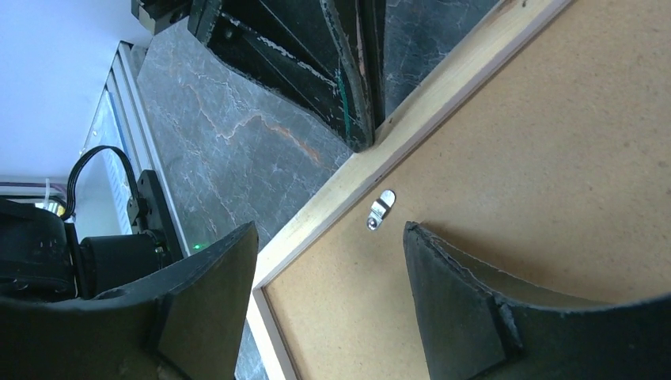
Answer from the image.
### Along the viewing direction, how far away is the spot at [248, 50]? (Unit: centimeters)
13.9 cm

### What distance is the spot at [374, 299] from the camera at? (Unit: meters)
0.165 m

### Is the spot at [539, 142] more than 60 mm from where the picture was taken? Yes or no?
yes

